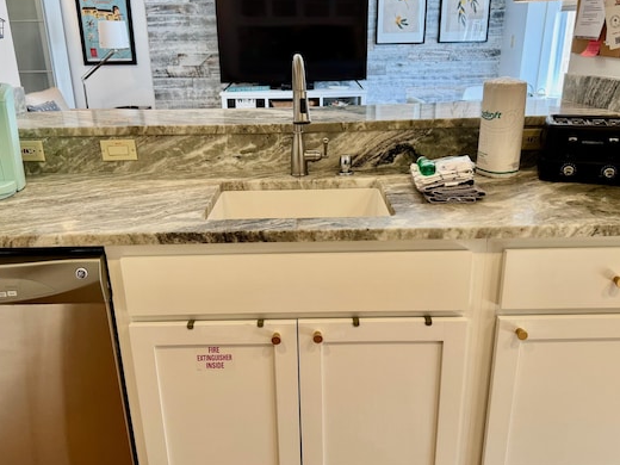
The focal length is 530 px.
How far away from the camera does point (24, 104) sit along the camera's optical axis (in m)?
2.08

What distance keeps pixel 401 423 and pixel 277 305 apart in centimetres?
46

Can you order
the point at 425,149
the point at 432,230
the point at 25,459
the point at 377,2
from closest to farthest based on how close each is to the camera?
the point at 432,230 < the point at 25,459 < the point at 425,149 < the point at 377,2

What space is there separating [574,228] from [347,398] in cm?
67

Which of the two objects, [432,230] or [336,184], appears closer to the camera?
[432,230]

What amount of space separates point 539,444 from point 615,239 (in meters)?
0.58

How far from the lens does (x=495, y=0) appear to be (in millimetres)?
5052

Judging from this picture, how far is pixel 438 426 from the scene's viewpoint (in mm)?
1378

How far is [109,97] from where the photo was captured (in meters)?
5.53

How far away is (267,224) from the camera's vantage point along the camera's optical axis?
1.22 m

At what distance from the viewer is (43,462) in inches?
55.5

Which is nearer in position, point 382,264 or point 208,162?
point 382,264

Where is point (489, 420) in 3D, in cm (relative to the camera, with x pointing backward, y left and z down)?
(-138, -46, 48)

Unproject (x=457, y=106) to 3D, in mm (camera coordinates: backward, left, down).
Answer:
(-1950, -539, -462)

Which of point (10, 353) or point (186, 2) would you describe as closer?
point (10, 353)

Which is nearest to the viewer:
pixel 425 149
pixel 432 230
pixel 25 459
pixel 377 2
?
pixel 432 230

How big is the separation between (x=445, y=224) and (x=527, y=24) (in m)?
4.02

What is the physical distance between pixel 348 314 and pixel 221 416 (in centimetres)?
43

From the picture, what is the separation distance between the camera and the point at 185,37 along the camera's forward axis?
17.4ft

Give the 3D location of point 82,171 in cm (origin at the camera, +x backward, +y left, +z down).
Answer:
(-170, 74, -20)

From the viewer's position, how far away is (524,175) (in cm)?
159

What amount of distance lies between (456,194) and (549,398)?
1.85 feet

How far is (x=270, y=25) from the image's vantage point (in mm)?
5161
